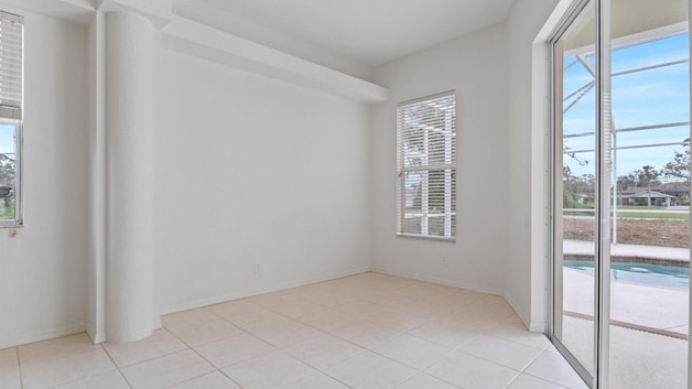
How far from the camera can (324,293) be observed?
4468mm

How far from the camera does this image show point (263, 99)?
14.7 ft

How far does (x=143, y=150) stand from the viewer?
10.2 ft

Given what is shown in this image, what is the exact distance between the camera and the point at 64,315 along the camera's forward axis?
10.1 feet

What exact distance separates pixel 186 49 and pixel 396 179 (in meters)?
3.18

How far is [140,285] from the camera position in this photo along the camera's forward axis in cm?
306

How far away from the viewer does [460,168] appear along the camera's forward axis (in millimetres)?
4764

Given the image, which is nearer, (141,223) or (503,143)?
(141,223)

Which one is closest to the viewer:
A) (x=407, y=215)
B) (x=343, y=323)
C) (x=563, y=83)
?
(x=563, y=83)

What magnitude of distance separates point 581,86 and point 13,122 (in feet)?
13.7

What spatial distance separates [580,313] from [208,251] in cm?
339

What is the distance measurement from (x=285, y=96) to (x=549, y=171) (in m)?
3.10

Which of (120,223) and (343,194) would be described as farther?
(343,194)

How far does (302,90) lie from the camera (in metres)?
4.89

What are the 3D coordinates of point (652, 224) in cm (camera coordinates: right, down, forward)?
(147, 14, 178)

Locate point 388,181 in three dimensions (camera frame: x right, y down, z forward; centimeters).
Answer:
(64, -20, 562)

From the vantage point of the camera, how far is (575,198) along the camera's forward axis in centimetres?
262

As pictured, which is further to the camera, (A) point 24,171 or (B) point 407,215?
(B) point 407,215

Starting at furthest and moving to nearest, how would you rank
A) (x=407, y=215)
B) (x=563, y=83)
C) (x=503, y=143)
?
(x=407, y=215) > (x=503, y=143) > (x=563, y=83)

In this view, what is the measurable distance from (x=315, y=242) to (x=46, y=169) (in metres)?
3.00

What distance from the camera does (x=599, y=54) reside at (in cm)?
213

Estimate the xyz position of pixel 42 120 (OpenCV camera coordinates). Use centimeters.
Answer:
(-242, -59, 300)

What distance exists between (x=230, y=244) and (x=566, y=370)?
3.30 meters
